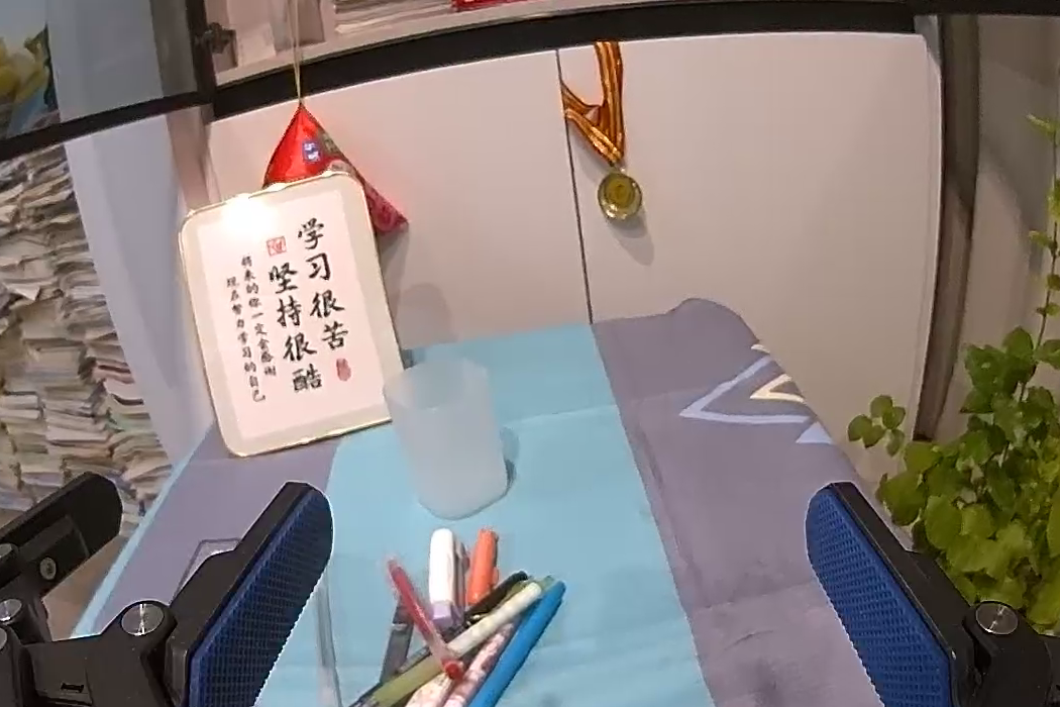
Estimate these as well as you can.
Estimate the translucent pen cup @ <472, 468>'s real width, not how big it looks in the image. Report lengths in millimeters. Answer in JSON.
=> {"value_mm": 68}
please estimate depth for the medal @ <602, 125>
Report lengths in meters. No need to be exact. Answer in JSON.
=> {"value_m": 0.77}
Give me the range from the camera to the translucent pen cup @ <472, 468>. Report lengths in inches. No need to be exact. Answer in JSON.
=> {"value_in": 17}
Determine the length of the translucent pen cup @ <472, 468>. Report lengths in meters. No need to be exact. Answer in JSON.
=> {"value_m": 0.11}
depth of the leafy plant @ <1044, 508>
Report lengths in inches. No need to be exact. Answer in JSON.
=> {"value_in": 19}
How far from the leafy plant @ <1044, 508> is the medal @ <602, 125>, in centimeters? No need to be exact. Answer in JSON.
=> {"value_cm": 69}
